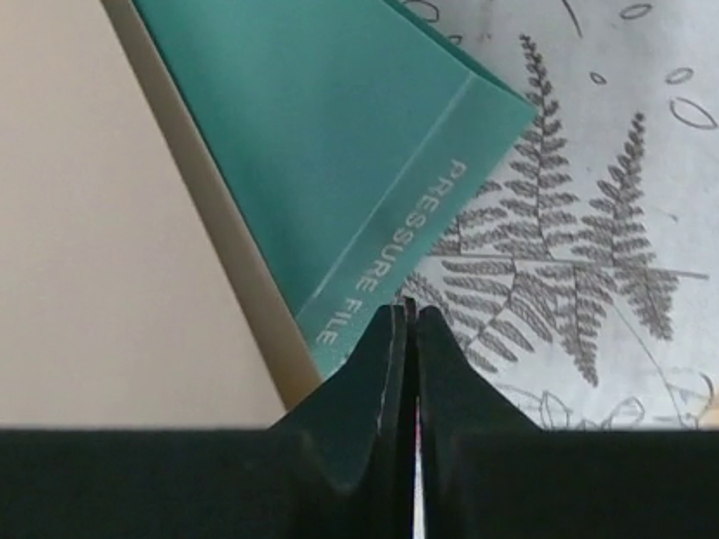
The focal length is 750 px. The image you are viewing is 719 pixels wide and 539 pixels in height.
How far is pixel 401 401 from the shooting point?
0.311 ft

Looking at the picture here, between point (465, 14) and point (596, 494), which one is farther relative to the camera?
point (465, 14)

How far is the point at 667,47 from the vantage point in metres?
0.140

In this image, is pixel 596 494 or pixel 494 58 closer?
pixel 596 494

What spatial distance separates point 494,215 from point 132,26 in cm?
8.5

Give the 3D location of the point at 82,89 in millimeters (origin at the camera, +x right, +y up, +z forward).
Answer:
(-56, 37, 155)

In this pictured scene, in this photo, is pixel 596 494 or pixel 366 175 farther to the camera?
pixel 366 175

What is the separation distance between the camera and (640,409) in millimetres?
165

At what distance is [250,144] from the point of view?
15.8 centimetres

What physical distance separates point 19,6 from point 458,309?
114mm

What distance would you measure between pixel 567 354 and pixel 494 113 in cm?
5.8

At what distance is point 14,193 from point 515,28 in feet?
0.377

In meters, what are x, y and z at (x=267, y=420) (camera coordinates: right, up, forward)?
(-0.018, -0.030, 0.152)

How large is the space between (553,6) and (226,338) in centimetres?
9.4

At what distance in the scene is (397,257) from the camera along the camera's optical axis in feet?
0.536

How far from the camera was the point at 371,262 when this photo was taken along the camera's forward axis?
0.161 meters

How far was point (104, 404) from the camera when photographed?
0.175 m

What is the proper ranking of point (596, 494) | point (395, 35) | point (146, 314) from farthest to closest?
point (146, 314)
point (395, 35)
point (596, 494)

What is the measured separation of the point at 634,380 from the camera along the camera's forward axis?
163 mm

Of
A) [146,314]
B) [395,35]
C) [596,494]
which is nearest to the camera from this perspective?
[596,494]

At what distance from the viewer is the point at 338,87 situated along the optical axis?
14.8 cm

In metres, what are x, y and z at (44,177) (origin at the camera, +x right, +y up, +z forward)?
(-0.067, 0.020, 0.166)
